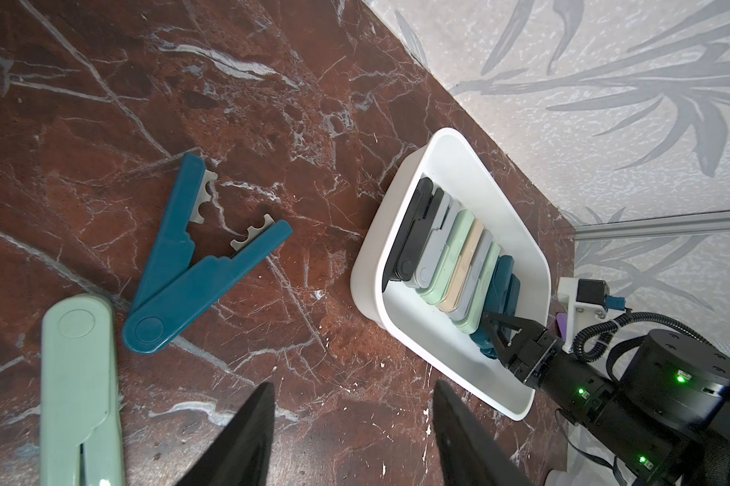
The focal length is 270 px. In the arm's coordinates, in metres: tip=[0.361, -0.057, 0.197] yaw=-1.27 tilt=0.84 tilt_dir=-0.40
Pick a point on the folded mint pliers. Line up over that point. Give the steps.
Folded mint pliers: pixel (77, 378)
Spot straight below the gripper: (231, 326)
Offset right in the picture ≈ -0.093 m
Offset up in the picture ≈ -0.018 m
Picture right, in the arm's axes = (cos(yaw), sin(yaw)) = (cos(-1.27), sin(-1.27)) = (0.296, -0.955)
Picture up, in the arm's axes = (-sin(yaw), cos(yaw)) = (0.955, 0.296)
Move = offset right * picture right + offset up * picture up = -0.093 * (0.296, -0.955) + (-0.018) * (0.955, 0.296) = (-0.045, 0.083) m
New position = tip + move = (0.361, -0.057) + (-0.045, 0.083) = (0.316, 0.026) m
Distance to move = sqrt((-0.045)^2 + 0.083^2) = 0.094 m
Lined up before moving (within 0.02 m)? 0.094 >= 0.02, so no
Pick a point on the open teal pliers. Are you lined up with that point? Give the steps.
Open teal pliers: pixel (188, 269)
Spot straight below the gripper: (231, 326)
Offset right in the picture ≈ -0.038 m
Offset up in the picture ≈ 0.045 m
Picture right, in the arm's axes = (cos(yaw), sin(yaw)) = (cos(-1.27), sin(-1.27)) = (0.296, -0.955)
Picture up, in the arm's axes = (-sin(yaw), cos(yaw)) = (0.955, 0.296)
Move = offset right * picture right + offset up * picture up = -0.038 * (0.296, -0.955) + 0.045 * (0.955, 0.296) = (0.032, 0.050) m
New position = tip + move = (0.361, -0.057) + (0.032, 0.050) = (0.393, -0.007) m
Distance to move = sqrt(0.032^2 + 0.050^2) = 0.059 m
Lined up (within 0.02 m)? 0.059 >= 0.02, so no
